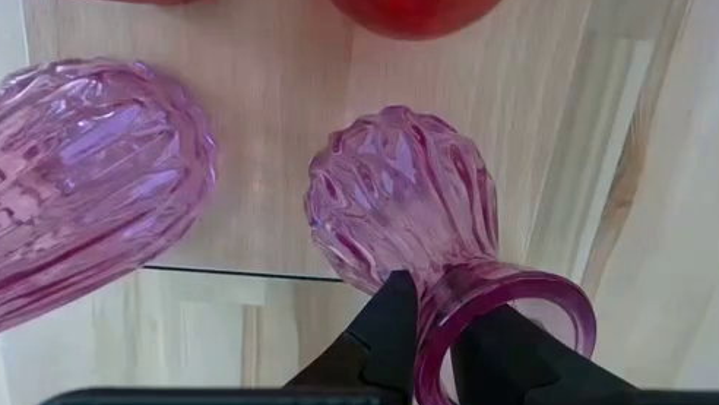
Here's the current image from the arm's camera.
Pixel x=430, y=262 is farther from the camera than pixel x=610, y=379 by 51mm.
The distance from the pink vase at x=405, y=217 to pixel x=430, y=262 is 16mm.
In camera coordinates, pixel x=646, y=300 has a depth of 271mm.
The nearer to the camera, of pixel x=586, y=12 and pixel x=331, y=201, is pixel x=331, y=201.
Depth-wise, of pixel x=463, y=376 and the pink vase at x=405, y=217, the nearer is pixel x=463, y=376.
